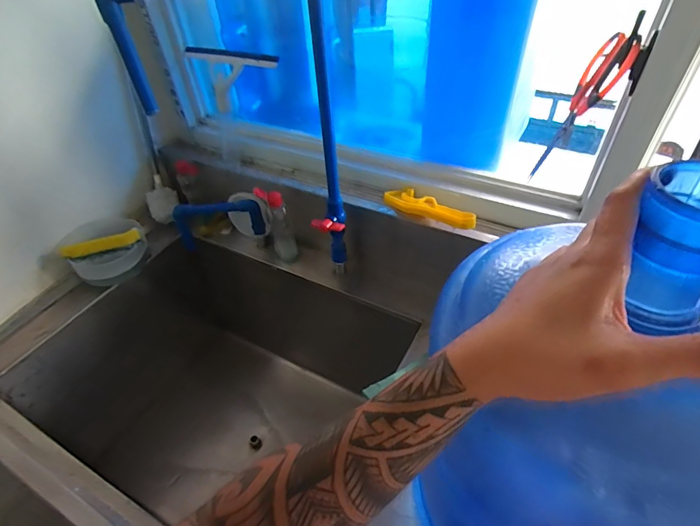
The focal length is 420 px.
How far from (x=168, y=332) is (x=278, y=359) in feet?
1.432

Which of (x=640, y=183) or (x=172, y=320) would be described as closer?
(x=640, y=183)

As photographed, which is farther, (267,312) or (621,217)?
(267,312)

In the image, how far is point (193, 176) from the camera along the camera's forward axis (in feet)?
2.895

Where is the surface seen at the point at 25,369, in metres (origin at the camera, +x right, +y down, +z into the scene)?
(-0.566, 0.186, 0.726)

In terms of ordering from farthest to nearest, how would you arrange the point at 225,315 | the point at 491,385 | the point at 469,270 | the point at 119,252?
the point at 225,315, the point at 119,252, the point at 469,270, the point at 491,385

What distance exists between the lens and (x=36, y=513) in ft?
2.925

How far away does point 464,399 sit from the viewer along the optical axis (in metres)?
0.232

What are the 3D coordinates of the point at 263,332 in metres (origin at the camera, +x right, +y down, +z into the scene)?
(-0.260, 0.207, 1.244)

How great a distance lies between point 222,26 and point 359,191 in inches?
18.96

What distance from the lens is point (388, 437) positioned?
24.7cm

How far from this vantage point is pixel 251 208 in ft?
2.790

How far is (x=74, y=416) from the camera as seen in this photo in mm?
857

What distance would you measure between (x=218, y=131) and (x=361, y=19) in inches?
43.78

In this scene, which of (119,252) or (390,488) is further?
(119,252)

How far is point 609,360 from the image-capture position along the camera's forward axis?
0.191m

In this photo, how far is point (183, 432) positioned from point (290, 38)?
1089 millimetres

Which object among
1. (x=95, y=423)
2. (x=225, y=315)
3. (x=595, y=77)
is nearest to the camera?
(x=595, y=77)

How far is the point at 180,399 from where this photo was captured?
111.2 centimetres

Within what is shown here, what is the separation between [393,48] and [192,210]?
2.838 feet

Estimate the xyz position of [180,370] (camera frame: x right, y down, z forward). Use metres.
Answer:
(-0.437, 0.276, 1.071)

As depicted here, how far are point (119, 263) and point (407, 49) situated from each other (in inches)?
41.82

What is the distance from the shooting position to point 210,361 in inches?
45.15
